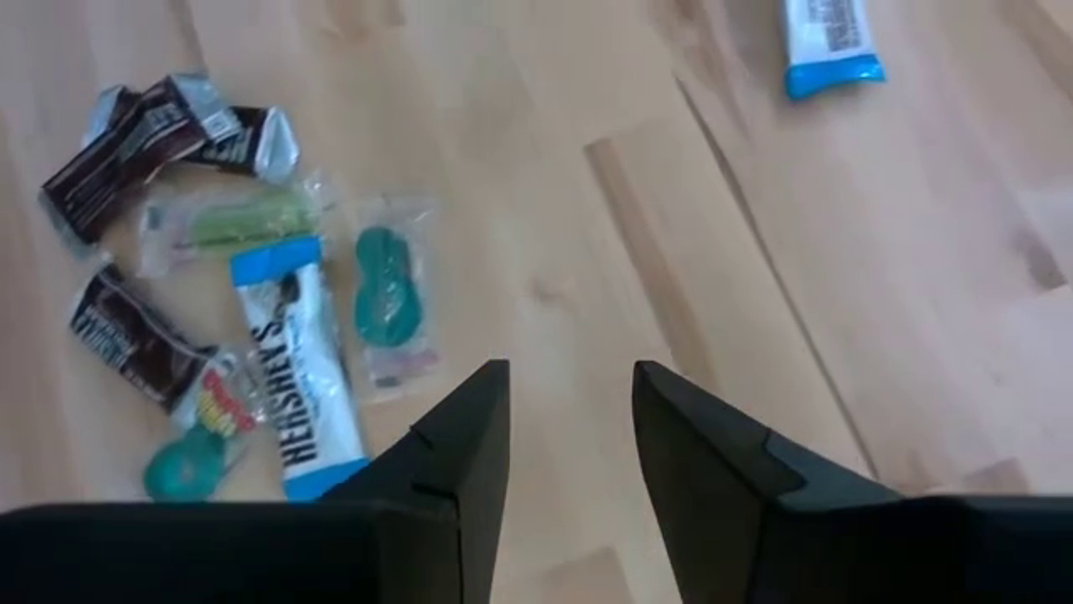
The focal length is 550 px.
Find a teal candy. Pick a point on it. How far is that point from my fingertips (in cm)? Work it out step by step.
Where the fingertips would meet: pixel (586, 392), depth ≈ 10.9 cm
Teal candy: pixel (185, 470), depth ≈ 18.8 cm
Ahead = object depth - fingertip depth = 18.8 - 10.9 = 7.9 cm
Right of the fingertips ≈ -13.2 cm
Down from the fingertips ≈ 4.1 cm
Distance = √(ahead² + right² + down²) = √(7.9² + (-13.2)² + 4.1²) = 15.9 cm
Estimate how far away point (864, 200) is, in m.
0.191
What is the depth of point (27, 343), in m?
0.212
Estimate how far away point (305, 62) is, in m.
0.223
